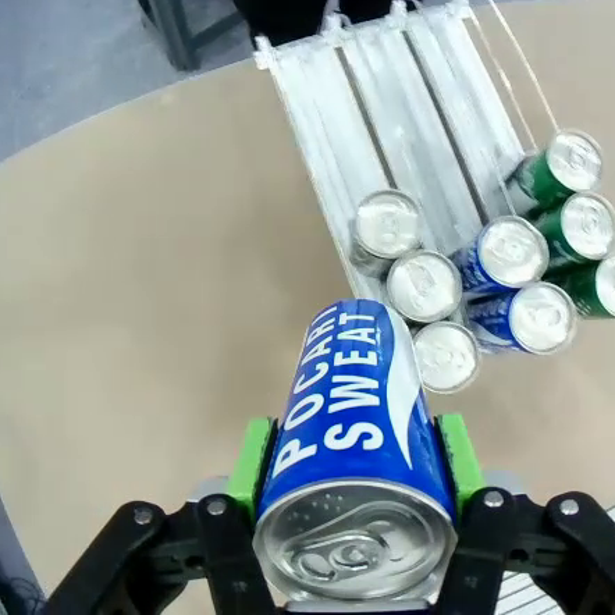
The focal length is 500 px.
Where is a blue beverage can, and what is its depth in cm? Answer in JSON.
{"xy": [358, 502], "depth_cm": 9.9}
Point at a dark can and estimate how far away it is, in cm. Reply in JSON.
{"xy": [608, 288], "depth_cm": 34.8}
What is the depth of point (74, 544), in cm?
43.7
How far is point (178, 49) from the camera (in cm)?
130.4
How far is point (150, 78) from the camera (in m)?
1.40
